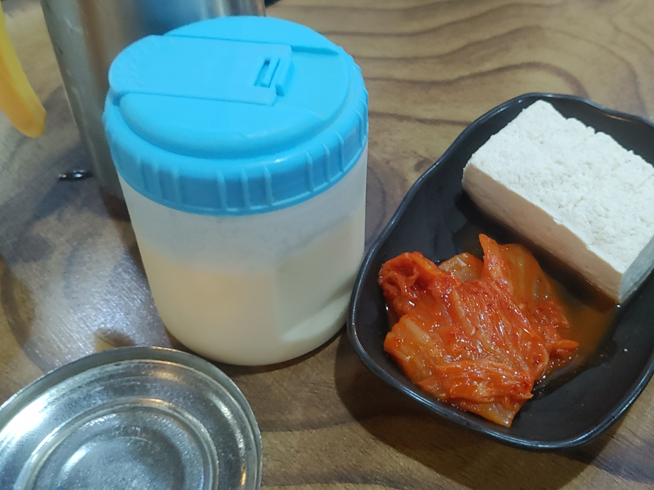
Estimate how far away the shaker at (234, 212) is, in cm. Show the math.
Edges: (234, 15), (234, 363)
True size ≈ 14.0 cm
Size in the image = 363 − 15 = 348 px
Focal length ≈ 660 px
Distance from the camera = focal length × true size / size in the image = 660 × 14.0 / 348 = 26.6 cm
